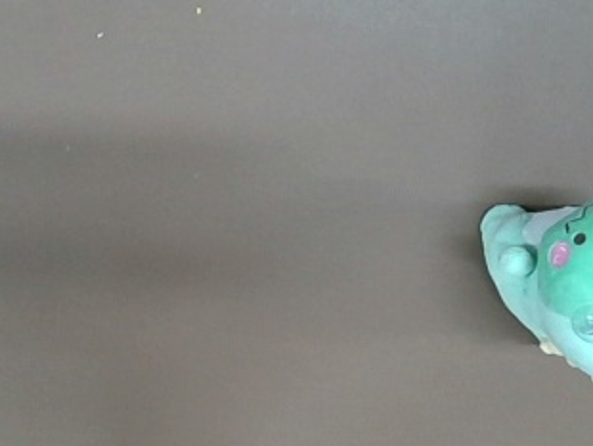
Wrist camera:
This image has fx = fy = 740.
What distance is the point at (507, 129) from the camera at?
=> 61.1cm
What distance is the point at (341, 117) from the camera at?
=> 60.7cm
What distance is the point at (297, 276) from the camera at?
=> 64.0cm
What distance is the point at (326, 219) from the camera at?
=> 62.8cm
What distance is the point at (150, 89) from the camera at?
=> 59.9cm
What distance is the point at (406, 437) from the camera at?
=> 68.0cm
